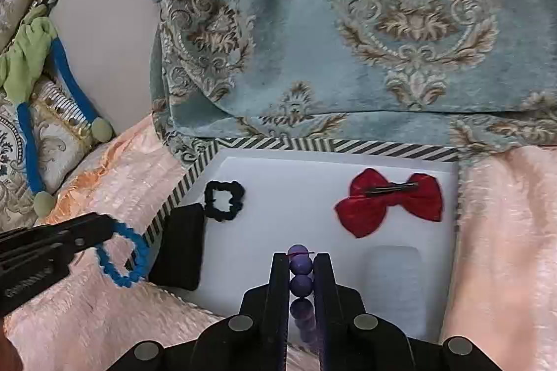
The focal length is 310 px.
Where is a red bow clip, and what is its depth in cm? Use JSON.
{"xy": [361, 213], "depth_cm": 29.9}
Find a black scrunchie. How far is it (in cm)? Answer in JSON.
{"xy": [235, 186], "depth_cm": 38.6}
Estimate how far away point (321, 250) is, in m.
0.29
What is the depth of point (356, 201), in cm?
30.6
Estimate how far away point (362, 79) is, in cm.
37.0
